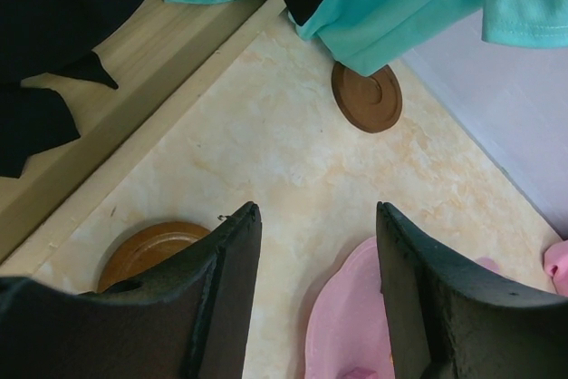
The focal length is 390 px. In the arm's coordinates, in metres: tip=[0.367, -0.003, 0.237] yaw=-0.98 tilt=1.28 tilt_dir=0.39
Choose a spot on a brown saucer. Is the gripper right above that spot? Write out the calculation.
Brown saucer: at (158, 242)
Spot straight below the gripper: (168, 261)
Gap right in the picture ≈ -0.012 m
Gap up in the picture ≈ 0.013 m
Picture right, in the arm's axes = (cos(yaw), sin(yaw)) = (cos(-0.98), sin(-0.98)) = (0.557, -0.830)
Picture up, in the arm's axes = (-sin(yaw), cos(yaw)) = (0.830, 0.557)
Move = gap right * picture right + gap up * picture up = -0.012 * (0.557, -0.830) + 0.013 * (0.830, 0.557) = (0.004, 0.017) m
Target = tip + move = (0.367, -0.003) + (0.004, 0.017) = (0.371, 0.014) m
Length of the move = sqrt(0.004^2 + 0.017^2) = 0.017 m
Lined up (within 0.02 m)? 0.017 < 0.02, so yes
